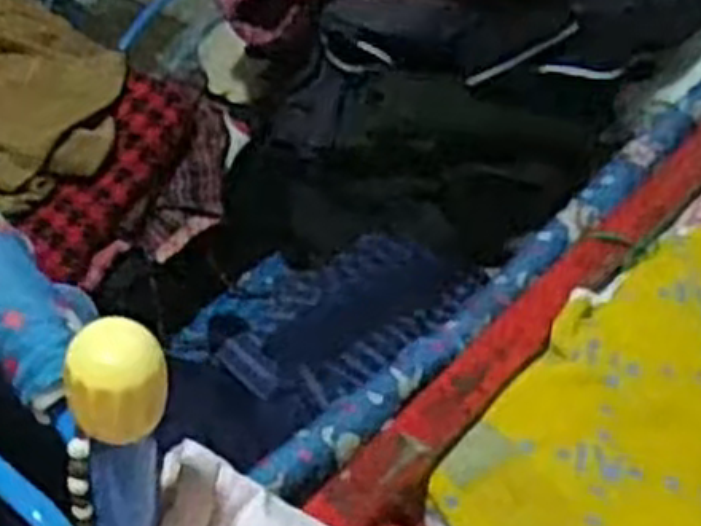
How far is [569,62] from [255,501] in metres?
0.62

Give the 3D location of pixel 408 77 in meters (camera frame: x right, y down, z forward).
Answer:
(0.051, -0.177, 1.165)

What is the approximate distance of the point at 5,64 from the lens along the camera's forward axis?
1100mm

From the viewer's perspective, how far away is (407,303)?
116.5 centimetres

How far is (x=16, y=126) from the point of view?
3.494 feet

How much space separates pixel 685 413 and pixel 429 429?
0.507 feet

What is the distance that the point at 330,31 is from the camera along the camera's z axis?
3.792 ft

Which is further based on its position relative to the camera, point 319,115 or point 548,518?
point 319,115

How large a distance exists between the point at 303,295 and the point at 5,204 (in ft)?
1.03

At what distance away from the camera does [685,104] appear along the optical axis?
1.08 m

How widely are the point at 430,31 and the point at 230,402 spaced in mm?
387

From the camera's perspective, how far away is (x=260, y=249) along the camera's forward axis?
4.316ft

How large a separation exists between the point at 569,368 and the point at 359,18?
1.597 feet

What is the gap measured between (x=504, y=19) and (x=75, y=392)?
700mm

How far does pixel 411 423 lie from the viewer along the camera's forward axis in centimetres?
72.4

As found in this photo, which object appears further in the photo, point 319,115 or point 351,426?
point 319,115

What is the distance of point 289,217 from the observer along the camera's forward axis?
4.258 feet

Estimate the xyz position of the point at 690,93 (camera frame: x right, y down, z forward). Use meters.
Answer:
(0.284, -0.144, 1.097)

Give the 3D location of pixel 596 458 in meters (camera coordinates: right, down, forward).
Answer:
(0.139, 0.115, 0.718)

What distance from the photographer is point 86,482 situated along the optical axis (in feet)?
1.78
